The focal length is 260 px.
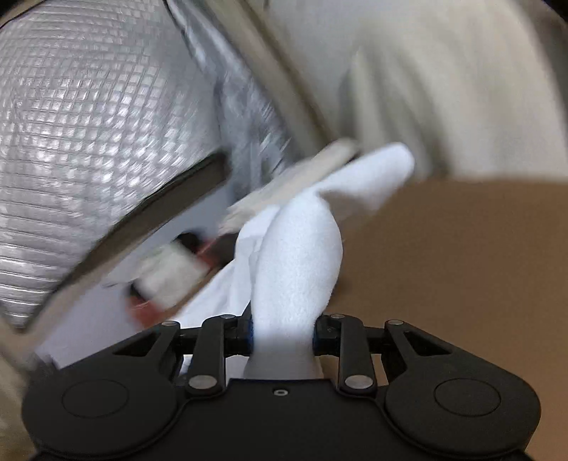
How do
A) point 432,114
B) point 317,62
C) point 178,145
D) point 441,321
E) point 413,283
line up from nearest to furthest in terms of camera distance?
point 441,321 → point 413,283 → point 432,114 → point 178,145 → point 317,62

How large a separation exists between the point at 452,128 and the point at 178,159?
92.8 cm

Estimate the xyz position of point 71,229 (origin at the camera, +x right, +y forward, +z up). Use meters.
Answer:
(-0.778, 0.774, 0.091)

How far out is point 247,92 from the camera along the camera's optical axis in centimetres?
108.1

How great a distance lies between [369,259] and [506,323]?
304mm

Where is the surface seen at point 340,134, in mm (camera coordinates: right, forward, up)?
(313, 1282, 623)

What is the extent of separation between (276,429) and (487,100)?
85.4cm

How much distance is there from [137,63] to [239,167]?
704 mm

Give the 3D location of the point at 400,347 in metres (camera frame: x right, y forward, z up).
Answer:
(0.038, 0.076, -0.030)

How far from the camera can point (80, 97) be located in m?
0.71

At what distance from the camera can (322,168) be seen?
552 mm

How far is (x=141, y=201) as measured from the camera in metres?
0.88

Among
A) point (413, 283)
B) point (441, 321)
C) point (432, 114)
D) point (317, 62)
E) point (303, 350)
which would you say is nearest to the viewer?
point (303, 350)

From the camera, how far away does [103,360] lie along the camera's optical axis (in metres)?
0.06

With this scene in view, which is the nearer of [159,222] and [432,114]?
[432,114]

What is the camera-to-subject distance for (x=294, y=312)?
4.45 inches

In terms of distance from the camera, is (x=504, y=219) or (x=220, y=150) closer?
(x=504, y=219)

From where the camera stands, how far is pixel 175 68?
0.91 meters

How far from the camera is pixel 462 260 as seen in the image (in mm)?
382

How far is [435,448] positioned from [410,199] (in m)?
0.70

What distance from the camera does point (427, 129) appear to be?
25.58 inches

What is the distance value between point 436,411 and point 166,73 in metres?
1.27

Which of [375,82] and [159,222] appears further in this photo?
[159,222]
